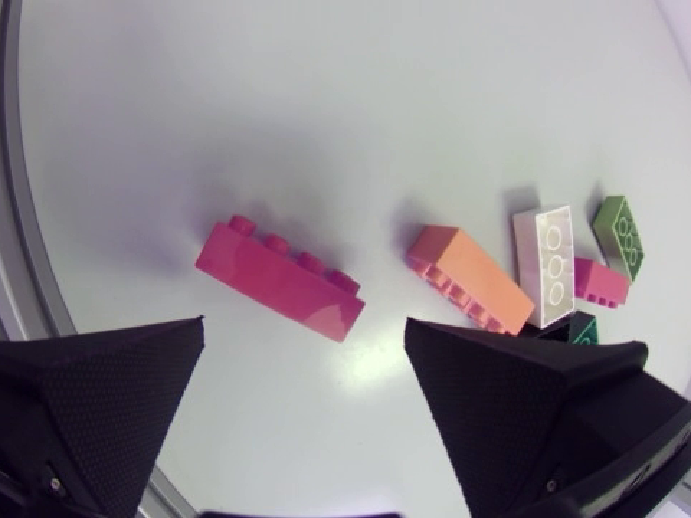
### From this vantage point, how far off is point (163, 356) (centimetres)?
About 7.9 centimetres.

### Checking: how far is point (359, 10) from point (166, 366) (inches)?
About 7.2 inches.

